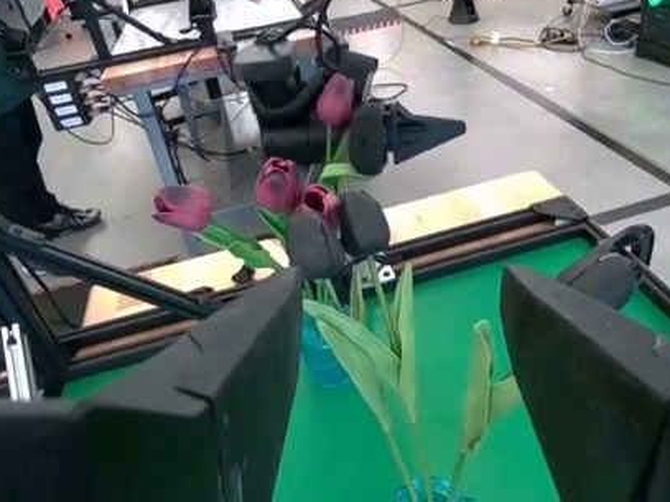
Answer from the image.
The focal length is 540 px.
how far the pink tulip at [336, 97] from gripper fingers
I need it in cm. 41.6 cm
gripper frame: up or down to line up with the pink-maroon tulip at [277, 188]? down
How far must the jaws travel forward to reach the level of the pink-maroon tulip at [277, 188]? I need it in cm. 26.9 cm
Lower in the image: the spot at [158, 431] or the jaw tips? the spot at [158, 431]
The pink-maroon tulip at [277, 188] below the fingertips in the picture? no
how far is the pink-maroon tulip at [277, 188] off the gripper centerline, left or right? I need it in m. left: 0.061 m
